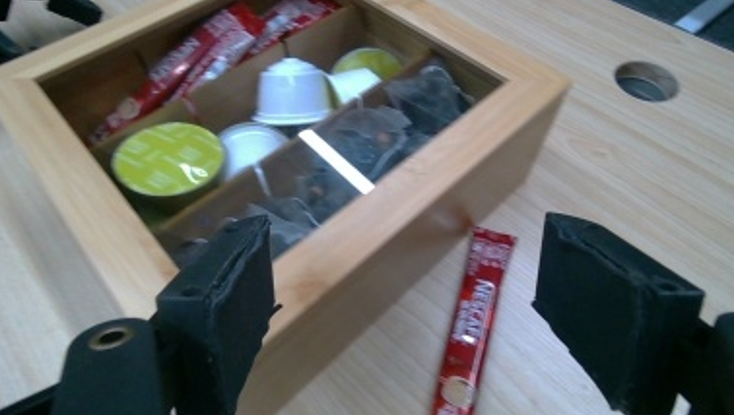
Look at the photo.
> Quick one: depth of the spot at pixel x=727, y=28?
137.5 cm, roughly.
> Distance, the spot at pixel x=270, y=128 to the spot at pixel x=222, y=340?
Roughly 19.3 cm.
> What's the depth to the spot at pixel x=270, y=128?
Looks like 24.7 cm.
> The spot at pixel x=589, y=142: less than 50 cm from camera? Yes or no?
Yes
